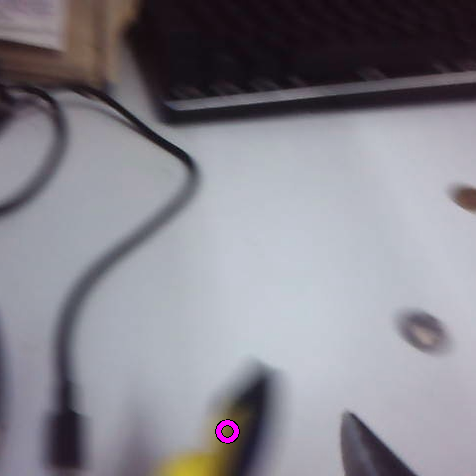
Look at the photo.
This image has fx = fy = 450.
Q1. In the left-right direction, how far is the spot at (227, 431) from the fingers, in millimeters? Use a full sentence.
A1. To line the gripper up with the spot at (227, 431), it needs to move 13 millimetres to the right.

